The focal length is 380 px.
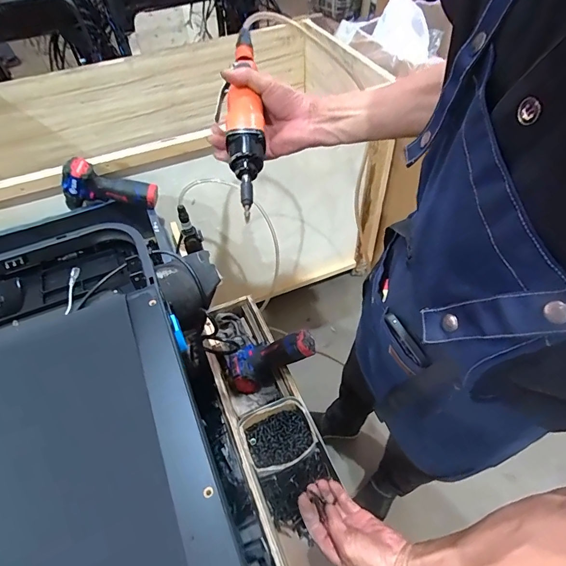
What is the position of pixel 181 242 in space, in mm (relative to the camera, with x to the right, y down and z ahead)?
(-263, -105, 981)

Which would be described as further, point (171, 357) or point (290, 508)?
point (290, 508)

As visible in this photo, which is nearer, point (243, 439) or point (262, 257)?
point (243, 439)

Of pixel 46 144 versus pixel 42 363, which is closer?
pixel 42 363

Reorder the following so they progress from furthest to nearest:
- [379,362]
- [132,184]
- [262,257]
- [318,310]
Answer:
[318,310], [262,257], [132,184], [379,362]

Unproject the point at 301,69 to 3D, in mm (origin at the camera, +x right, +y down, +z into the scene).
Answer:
(77, -906, 1617)

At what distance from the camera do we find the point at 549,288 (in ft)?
0.762

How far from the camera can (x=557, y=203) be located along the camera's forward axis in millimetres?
206

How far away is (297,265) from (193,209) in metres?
0.467

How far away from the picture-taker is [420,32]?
53.50 inches

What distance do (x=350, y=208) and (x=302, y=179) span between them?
0.263 meters

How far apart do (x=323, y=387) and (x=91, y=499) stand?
861 mm

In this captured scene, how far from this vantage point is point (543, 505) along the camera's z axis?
1.205ft

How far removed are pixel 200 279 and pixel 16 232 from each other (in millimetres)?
550

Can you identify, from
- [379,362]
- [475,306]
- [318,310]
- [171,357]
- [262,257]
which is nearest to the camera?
[475,306]

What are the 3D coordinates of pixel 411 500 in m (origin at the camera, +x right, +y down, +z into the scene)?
(0.354, 0.597, 1.044)

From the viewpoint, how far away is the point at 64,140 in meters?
1.429

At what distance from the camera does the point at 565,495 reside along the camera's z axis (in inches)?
14.11

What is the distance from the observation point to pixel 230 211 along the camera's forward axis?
3.940 feet

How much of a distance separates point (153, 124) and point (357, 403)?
1.294 meters

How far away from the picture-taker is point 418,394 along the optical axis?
1.650ft

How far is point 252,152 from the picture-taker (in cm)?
45.3

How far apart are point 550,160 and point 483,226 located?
0.063m
